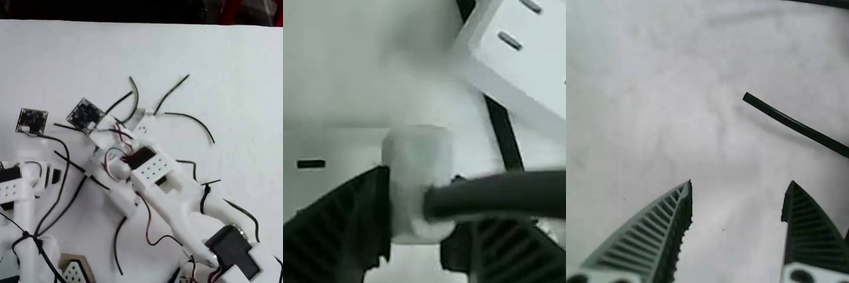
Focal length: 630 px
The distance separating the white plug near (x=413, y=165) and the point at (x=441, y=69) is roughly 2.8 inches.
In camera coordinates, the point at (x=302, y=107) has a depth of 7.1 inches.
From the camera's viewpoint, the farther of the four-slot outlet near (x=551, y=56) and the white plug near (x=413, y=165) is the four-slot outlet.
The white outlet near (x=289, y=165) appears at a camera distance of 6.7 inches.
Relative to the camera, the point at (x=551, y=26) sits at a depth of 6.6 inches.
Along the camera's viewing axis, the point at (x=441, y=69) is 7.4 inches out.
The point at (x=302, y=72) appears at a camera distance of 7.1 inches.
